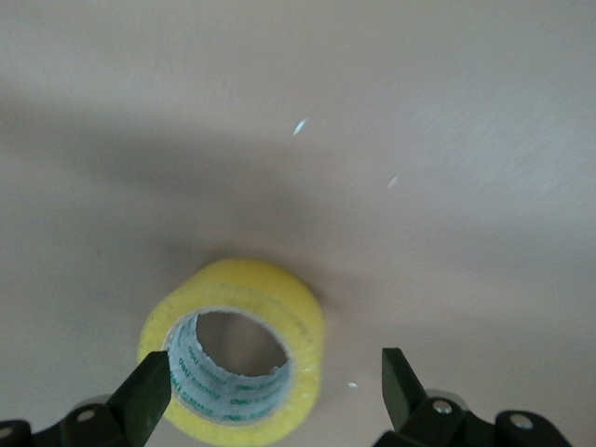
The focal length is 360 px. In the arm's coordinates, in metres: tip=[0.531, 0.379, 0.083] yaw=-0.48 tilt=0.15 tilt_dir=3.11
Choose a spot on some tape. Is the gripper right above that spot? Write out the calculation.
Tape: pixel (279, 304)
Where the gripper would land: (286, 327)
Offset right in the image ≈ -0.005 m
Offset up in the image ≈ 0.011 m
Image right, in the arm's axes = (cos(yaw), sin(yaw)) = (cos(-0.48), sin(-0.48)) = (0.887, -0.462)
Image up, in the arm's axes = (-sin(yaw), cos(yaw)) = (0.462, 0.887)
Move = offset right × image right + offset up × image up = -0.005 × (0.887, -0.462) + 0.011 × (0.462, 0.887) = (0.001, 0.012) m
New position = tip + move = (0.531, 0.379) + (0.001, 0.012) = (0.532, 0.391) m
Distance to move = √(0.001² + 0.012²) = 0.012 m
Lined up (within 0.02 m)? 0.012 < 0.02, so yes
